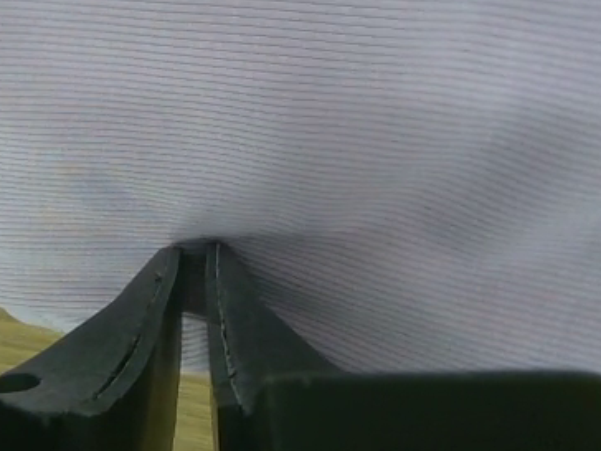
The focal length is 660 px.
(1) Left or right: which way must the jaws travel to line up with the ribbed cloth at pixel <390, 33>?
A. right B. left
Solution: A
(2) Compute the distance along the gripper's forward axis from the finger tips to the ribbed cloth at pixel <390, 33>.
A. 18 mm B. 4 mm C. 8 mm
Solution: A
